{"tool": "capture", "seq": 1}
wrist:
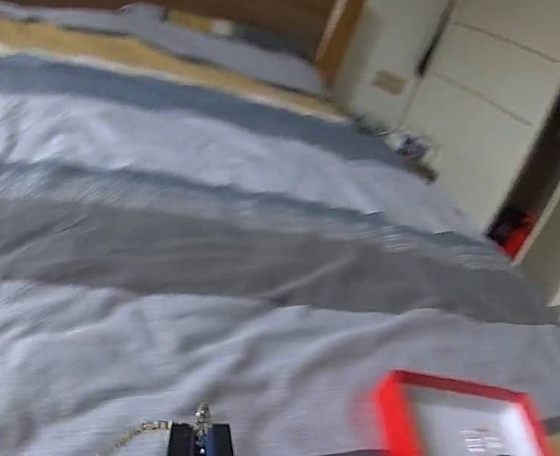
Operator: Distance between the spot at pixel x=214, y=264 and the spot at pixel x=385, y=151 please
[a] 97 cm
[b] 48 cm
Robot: [a]
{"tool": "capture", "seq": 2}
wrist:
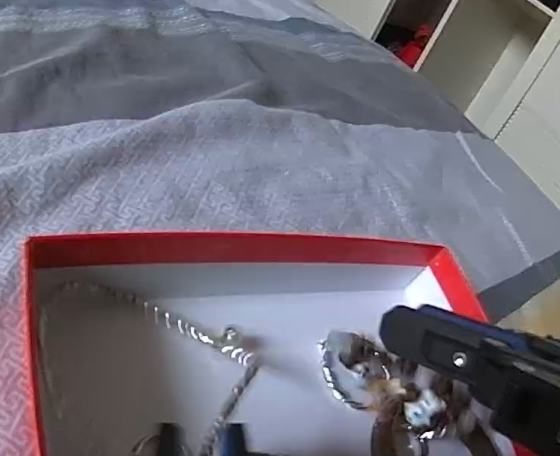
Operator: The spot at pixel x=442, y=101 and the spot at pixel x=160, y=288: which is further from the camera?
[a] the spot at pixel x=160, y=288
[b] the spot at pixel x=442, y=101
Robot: [b]
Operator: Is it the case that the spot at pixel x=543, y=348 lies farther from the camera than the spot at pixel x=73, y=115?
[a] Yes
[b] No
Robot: [b]
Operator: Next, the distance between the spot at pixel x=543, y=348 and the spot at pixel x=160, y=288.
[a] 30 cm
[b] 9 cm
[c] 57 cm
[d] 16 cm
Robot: [d]
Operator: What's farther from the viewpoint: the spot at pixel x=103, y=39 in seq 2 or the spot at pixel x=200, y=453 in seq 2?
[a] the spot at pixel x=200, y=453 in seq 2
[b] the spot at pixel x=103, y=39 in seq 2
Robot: [b]
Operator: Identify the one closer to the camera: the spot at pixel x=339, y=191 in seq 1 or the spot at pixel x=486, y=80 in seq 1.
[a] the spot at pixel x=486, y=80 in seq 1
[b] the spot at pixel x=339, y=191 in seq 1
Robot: [b]
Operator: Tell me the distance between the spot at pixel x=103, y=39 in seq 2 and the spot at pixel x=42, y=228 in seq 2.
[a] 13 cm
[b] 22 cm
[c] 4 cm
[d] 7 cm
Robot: [b]
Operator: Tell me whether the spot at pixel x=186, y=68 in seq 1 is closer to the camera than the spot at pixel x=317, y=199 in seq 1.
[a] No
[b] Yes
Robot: [a]
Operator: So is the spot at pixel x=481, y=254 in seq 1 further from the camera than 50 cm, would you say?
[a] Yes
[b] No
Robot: [a]
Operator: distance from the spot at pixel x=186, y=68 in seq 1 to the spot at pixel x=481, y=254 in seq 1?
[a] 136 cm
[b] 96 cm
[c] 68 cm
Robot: [b]
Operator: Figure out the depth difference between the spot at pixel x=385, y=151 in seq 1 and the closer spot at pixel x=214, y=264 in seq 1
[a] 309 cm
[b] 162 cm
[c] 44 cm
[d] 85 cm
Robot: [d]
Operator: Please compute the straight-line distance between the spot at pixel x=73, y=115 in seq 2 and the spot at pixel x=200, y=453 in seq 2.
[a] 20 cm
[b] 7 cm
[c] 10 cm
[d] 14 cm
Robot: [a]
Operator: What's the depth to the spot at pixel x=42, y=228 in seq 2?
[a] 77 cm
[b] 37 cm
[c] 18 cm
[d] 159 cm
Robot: [c]
